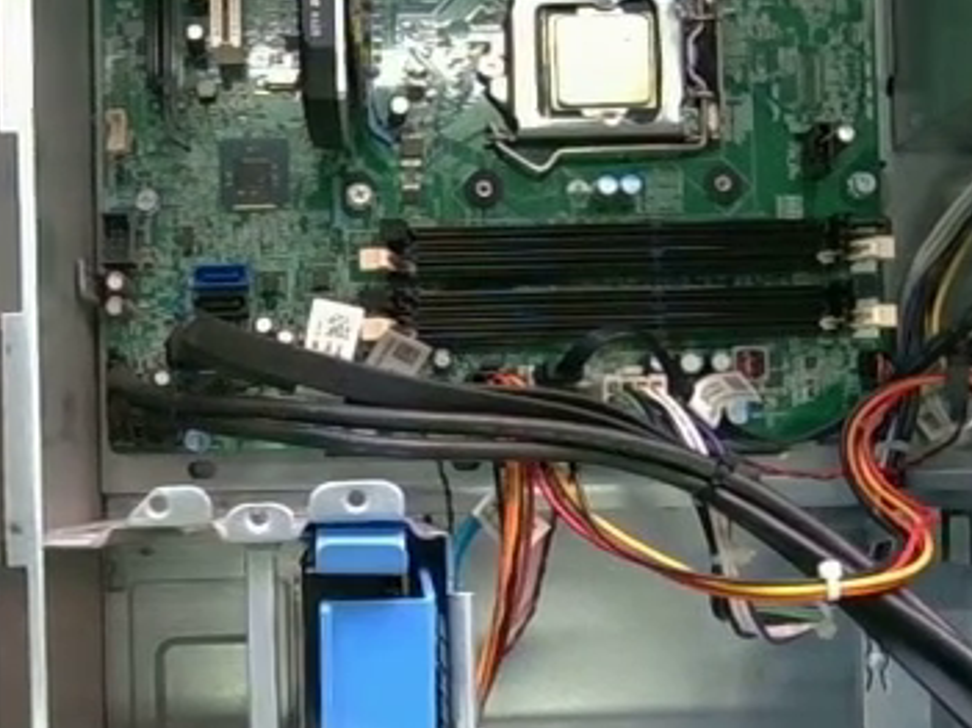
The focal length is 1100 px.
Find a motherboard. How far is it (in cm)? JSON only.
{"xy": [483, 81], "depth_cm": 34.4}
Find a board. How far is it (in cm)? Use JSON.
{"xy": [217, 178], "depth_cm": 34.4}
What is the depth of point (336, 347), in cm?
27.4
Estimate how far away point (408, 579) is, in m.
0.211
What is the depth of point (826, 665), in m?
0.357
